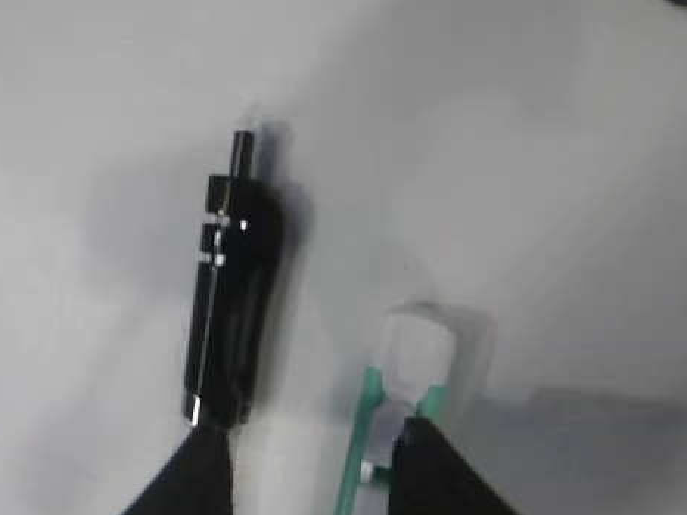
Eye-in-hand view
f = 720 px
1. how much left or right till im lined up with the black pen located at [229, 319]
left 1.4 cm
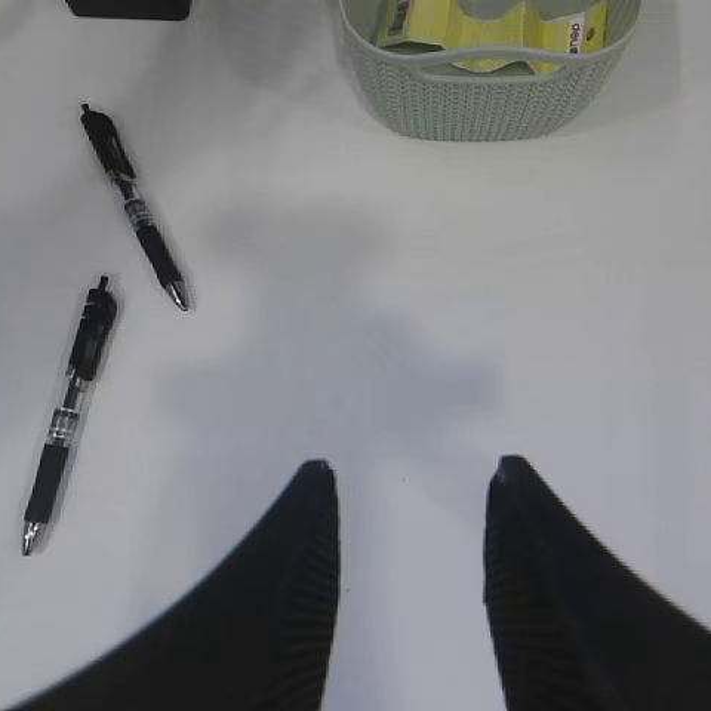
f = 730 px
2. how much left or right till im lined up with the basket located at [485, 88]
right 4.4 cm
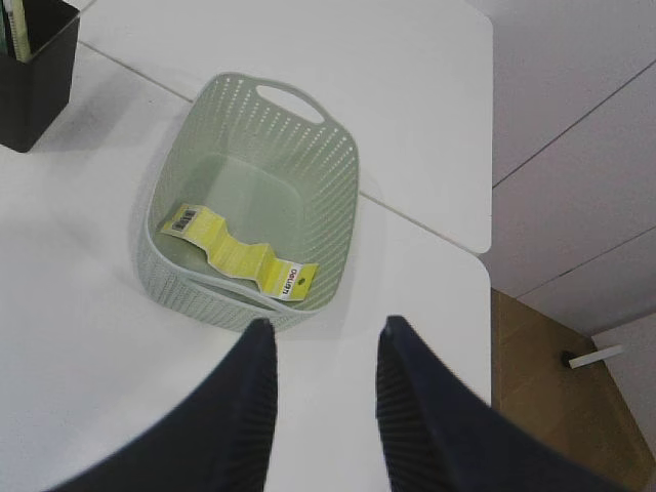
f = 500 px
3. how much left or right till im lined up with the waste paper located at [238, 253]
left 7.3 cm
